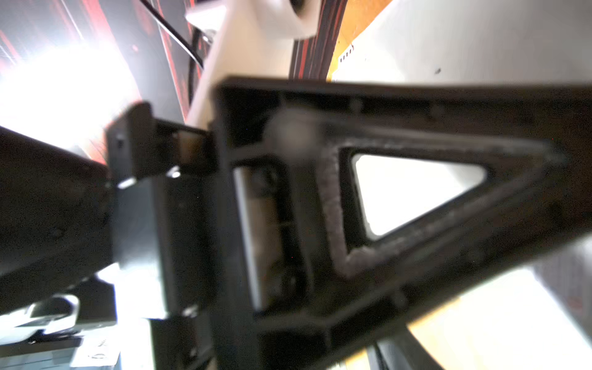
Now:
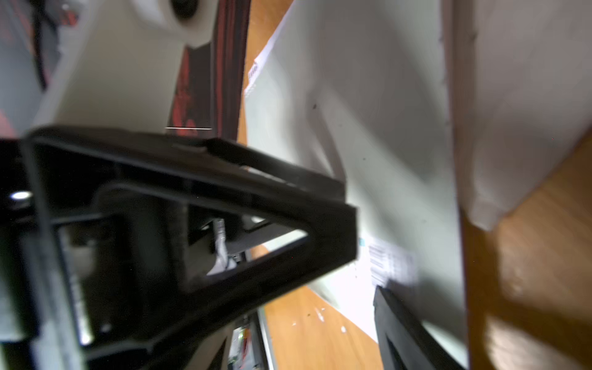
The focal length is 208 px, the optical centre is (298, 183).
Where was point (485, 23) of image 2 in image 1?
out of view
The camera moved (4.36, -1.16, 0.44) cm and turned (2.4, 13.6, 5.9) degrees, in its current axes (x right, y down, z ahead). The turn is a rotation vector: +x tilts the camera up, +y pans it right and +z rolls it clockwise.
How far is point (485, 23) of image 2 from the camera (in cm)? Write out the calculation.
In image 1: out of view, so can't triangulate
Depth by eye ≈ 5.5 cm
